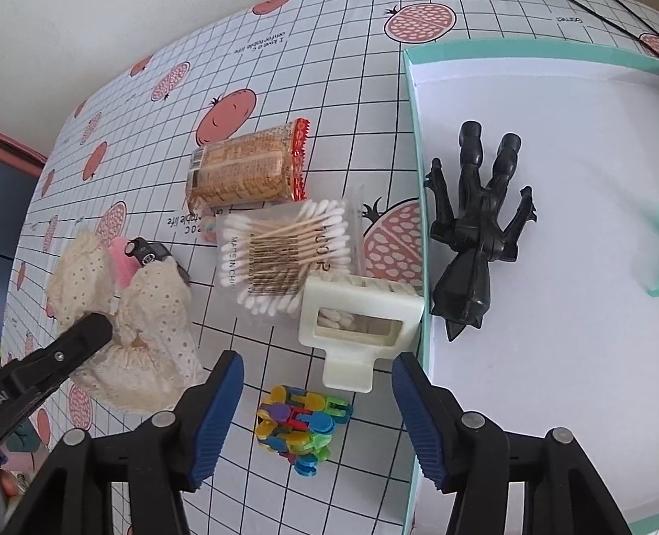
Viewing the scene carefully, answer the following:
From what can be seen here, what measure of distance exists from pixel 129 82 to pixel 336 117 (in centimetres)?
46.5

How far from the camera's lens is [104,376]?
0.139m

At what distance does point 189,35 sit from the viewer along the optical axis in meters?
0.368

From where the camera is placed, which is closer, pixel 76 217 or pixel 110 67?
pixel 76 217

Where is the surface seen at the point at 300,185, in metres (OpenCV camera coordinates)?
(-0.017, -0.047, 0.182)

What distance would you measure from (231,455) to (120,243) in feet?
0.678

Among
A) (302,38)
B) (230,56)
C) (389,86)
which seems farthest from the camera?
(230,56)

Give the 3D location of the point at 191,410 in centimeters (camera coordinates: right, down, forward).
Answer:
(-3.8, 4.0, 7.8)

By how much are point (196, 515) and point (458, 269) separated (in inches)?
9.92

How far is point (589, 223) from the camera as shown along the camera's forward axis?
134mm

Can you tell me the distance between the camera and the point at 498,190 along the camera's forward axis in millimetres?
141

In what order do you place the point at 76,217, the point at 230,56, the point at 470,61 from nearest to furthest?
the point at 470,61 < the point at 230,56 < the point at 76,217

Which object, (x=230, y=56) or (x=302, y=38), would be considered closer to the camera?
(x=302, y=38)

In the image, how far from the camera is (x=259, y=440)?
14.1 centimetres

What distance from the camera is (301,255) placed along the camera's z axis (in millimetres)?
167

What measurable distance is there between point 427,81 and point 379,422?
21.8cm

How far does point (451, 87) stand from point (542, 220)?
10.8 cm

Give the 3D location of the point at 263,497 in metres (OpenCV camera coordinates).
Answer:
(-0.041, 0.149, 0.167)

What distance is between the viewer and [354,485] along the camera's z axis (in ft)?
0.494

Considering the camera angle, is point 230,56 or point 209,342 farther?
point 230,56

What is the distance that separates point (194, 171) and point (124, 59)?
61.3 centimetres

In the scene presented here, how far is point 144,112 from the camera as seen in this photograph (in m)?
0.348

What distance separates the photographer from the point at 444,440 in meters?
0.065
